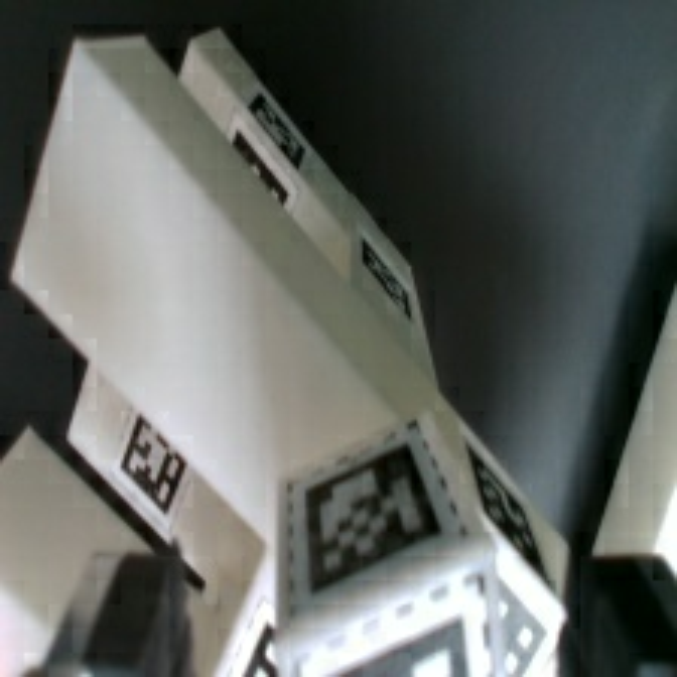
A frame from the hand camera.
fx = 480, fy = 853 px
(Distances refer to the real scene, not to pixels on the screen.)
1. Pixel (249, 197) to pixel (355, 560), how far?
They're about 54 millimetres apart.
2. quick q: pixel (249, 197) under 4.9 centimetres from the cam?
No
